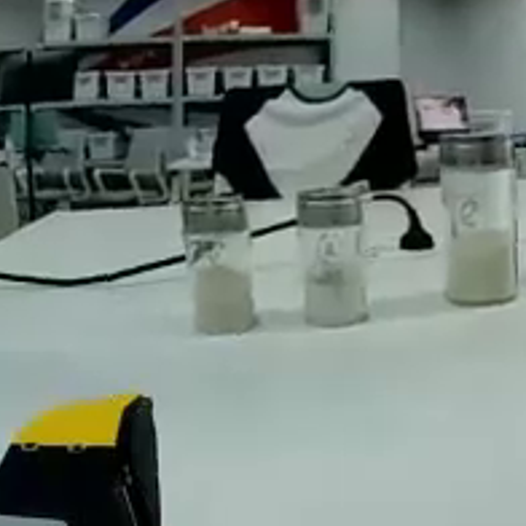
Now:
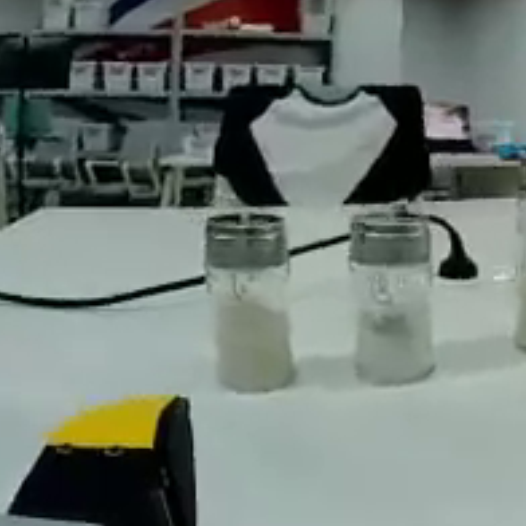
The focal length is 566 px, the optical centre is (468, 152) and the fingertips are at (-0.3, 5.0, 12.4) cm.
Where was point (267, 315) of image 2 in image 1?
[234, 276]
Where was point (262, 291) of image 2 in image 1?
[231, 256]
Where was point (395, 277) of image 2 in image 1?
[335, 239]
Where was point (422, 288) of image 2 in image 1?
[357, 247]
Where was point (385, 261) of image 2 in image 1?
[325, 225]
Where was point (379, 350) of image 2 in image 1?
[322, 299]
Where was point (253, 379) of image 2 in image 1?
[221, 326]
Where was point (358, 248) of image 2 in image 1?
[303, 215]
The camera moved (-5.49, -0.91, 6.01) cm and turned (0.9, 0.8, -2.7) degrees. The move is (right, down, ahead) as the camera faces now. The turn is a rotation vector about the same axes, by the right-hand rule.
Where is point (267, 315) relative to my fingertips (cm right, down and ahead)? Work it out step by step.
In image 1: (234, 276)
Lens distortion: too large to triangulate
Depth by eye ≈ 26.2 cm
Right of the camera ≈ -10.1 cm
Down from the camera ≈ 8.1 cm
From the fingertips = (right, down, depth) − fingertips = (-10.1, 8.1, 26.2) − (-0.3, 5.0, 12.4) = (-9.8, 3.1, 13.8) cm
If I closed now, would that point be between the fingertips? no
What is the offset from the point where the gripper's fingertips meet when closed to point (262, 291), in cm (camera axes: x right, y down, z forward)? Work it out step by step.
In image 1: (231, 256)
Lens distortion: too large to triangulate
Depth by eye ≈ 26.1 cm
Right of the camera ≈ -10.2 cm
Down from the camera ≈ 6.9 cm
From the fingertips = (right, down, depth) − fingertips = (-10.2, 6.9, 26.1) − (-0.3, 5.0, 12.4) = (-9.9, 1.9, 13.7) cm
If I closed now, would that point be between the fingertips? no
